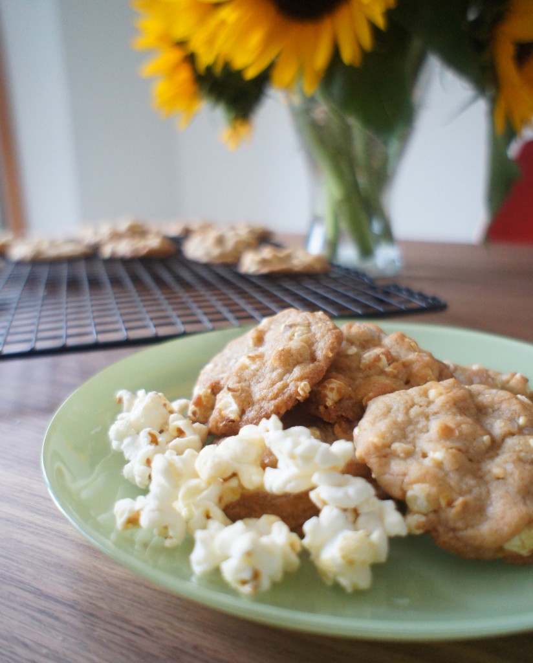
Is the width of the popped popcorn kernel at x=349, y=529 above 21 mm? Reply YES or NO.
YES
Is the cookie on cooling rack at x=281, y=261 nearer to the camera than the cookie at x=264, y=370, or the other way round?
the cookie
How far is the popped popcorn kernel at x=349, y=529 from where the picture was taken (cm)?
31.2 cm
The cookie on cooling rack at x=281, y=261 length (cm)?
7.2 cm
